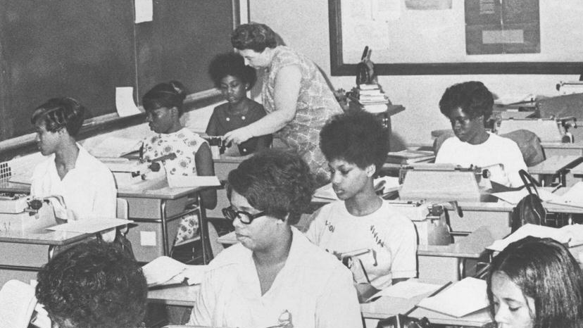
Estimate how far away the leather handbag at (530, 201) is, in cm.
468.4
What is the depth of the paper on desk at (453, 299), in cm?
377.5
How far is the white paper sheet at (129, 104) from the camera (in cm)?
722.7
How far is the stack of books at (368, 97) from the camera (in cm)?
794.5
